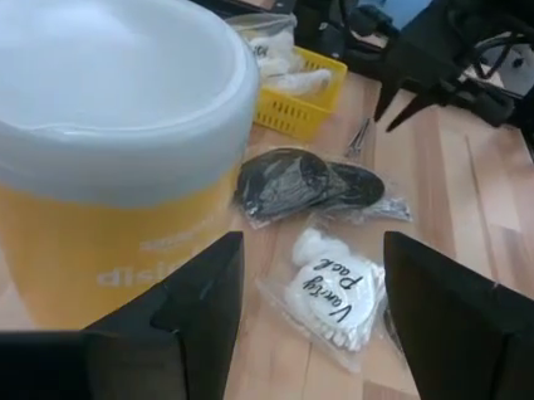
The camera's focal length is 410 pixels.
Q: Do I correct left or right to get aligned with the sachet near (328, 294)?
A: right
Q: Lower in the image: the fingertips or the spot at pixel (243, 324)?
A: the spot at pixel (243, 324)
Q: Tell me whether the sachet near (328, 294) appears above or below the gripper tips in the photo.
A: below
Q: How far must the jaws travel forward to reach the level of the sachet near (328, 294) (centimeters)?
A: 16.5
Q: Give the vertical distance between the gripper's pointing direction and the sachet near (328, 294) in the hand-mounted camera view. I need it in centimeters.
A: 13.5 down
